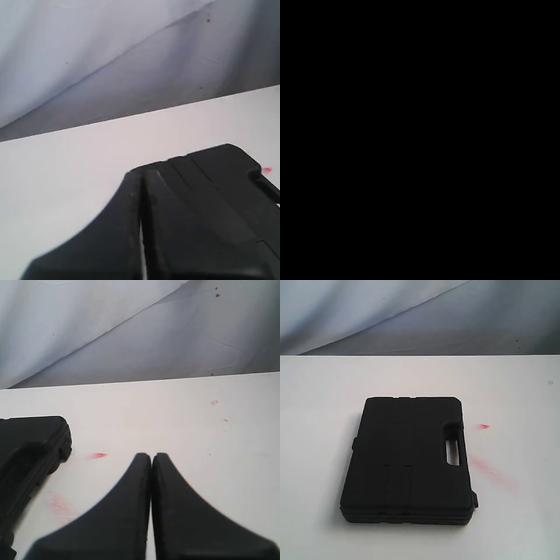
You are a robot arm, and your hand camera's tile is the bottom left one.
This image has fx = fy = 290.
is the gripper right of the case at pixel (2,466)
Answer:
Yes
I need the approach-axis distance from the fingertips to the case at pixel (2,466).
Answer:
9.1 inches
